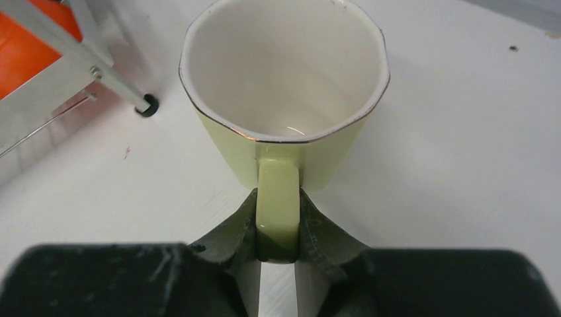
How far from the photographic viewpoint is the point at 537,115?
19.1 cm

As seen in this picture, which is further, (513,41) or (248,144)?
(513,41)

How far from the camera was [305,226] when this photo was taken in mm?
94

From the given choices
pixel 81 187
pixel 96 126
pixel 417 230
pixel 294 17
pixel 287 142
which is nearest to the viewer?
pixel 287 142

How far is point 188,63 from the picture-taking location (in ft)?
0.360

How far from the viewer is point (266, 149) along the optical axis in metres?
0.108

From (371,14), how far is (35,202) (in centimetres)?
36.4

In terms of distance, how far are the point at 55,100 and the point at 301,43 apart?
218 mm

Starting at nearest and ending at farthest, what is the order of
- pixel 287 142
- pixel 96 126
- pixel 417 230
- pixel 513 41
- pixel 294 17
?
pixel 287 142, pixel 294 17, pixel 417 230, pixel 513 41, pixel 96 126

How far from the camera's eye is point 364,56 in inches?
4.82

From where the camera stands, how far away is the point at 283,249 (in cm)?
10.1

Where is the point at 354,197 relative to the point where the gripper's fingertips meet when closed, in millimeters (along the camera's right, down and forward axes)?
(53, 8, 52)

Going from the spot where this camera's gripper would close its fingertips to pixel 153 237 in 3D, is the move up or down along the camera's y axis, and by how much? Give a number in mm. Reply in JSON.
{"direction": "down", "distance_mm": 44}

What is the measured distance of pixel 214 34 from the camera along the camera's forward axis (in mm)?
123

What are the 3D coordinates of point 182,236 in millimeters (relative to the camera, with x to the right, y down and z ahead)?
(-77, 59, 223)

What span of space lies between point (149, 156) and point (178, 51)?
4.80 inches

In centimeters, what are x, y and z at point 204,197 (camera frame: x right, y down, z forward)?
(-6.2, 2.9, 23.1)

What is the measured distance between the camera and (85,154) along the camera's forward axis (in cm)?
28.2

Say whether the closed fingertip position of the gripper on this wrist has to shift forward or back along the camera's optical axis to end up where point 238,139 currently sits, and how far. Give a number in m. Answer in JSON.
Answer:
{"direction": "back", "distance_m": 0.043}

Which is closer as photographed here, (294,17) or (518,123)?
(294,17)

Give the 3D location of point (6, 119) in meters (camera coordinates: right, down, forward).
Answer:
(-0.217, -0.033, 0.224)

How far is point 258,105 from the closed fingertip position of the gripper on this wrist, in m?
0.056

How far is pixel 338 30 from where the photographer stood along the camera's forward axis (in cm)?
12.9

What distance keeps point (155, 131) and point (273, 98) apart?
15.0cm

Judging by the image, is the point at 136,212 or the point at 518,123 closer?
the point at 518,123

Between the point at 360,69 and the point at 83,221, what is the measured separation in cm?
26.4
